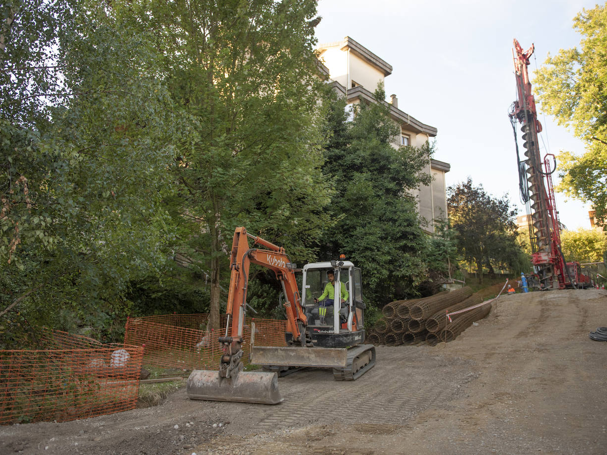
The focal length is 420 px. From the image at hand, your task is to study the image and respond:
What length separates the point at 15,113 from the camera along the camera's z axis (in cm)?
598

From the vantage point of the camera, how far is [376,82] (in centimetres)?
3114

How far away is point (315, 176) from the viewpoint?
13.4 meters

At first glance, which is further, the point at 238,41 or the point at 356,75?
the point at 356,75

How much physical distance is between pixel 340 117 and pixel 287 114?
949 centimetres

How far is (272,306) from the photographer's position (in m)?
18.6

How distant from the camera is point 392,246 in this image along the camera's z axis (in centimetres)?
1812

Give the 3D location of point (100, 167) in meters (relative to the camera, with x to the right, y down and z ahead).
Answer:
(-3.13, -0.92, 6.45)

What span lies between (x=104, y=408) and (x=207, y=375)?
1.67 metres

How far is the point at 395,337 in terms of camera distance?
15.0 meters

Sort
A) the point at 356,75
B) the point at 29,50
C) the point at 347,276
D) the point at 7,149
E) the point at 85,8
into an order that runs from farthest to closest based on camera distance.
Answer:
the point at 356,75, the point at 347,276, the point at 85,8, the point at 29,50, the point at 7,149

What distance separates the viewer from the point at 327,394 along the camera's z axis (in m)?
8.00

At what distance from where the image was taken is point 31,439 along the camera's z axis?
4975 millimetres

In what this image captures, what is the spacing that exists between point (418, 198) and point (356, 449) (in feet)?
82.6

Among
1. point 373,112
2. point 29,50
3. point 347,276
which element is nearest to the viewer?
point 29,50

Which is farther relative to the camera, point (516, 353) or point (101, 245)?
point (516, 353)

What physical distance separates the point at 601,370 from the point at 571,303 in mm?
11236

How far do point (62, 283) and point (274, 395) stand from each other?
407 centimetres

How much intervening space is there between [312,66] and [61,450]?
11.3 metres

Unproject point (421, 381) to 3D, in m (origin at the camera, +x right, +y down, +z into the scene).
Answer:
(2.52, 3.30, 9.02)

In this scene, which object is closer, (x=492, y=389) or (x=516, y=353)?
(x=492, y=389)

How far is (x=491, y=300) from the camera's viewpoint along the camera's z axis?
1995cm

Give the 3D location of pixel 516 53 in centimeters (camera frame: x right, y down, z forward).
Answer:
(1327, -1083, 2632)
